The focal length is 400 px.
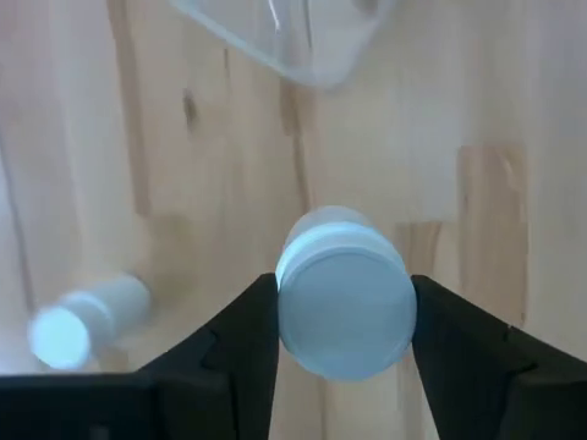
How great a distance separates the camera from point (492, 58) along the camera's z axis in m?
0.242

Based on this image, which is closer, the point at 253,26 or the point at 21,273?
the point at 253,26

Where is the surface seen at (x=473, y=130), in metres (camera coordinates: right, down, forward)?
(0.115, -0.058, 0.249)

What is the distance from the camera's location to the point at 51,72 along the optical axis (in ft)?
0.909

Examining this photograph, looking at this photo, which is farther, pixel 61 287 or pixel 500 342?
pixel 61 287

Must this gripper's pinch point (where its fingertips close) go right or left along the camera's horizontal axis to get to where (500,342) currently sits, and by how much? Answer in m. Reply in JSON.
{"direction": "right", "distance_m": 0.021}

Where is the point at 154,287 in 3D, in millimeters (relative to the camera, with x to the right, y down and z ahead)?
(-100, 49, 288)

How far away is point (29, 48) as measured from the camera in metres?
0.277

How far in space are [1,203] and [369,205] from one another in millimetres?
265

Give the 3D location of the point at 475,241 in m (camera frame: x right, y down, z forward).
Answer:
(0.120, 0.014, 0.257)

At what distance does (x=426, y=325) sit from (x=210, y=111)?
0.220 meters

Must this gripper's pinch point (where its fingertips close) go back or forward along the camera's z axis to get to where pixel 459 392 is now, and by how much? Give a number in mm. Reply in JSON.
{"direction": "back", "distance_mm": 35}

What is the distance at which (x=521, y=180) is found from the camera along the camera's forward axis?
0.249 metres

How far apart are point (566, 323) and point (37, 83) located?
1.302 feet

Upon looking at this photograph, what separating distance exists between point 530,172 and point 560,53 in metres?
0.075

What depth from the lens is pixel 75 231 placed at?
0.289 metres

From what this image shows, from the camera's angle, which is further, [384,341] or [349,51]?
[349,51]

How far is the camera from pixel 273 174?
26.7 centimetres

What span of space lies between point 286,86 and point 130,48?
0.358 feet

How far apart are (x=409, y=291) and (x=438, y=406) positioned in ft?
0.085

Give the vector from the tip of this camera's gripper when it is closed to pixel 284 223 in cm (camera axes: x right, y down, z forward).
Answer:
(-2.0, -1.8, 16.1)

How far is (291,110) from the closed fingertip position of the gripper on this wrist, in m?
0.178

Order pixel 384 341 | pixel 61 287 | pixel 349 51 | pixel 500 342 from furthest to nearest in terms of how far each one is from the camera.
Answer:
pixel 61 287 > pixel 349 51 > pixel 384 341 > pixel 500 342

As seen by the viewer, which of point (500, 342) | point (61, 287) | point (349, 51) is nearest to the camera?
point (500, 342)

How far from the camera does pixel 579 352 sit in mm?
257

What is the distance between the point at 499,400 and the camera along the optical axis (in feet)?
0.203

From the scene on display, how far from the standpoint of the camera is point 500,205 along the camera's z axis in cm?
25.2
